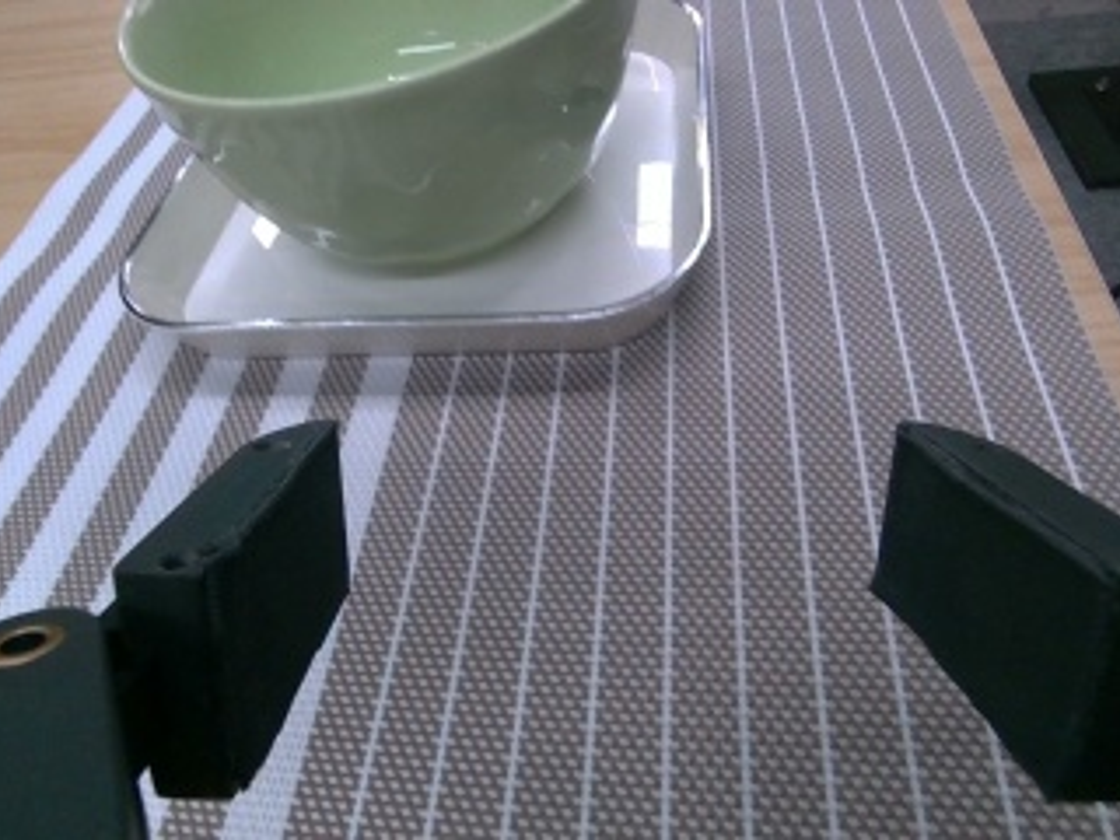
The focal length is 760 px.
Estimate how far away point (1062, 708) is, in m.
0.067
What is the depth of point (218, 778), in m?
0.069
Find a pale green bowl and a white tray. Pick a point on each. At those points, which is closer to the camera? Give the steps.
Pale green bowl: pixel (390, 117), depth ≈ 14.5 cm
White tray: pixel (225, 285), depth ≈ 21.6 cm
Comparison: 14.5 < 21.6
Answer: pale green bowl
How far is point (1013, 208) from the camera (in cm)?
18.9
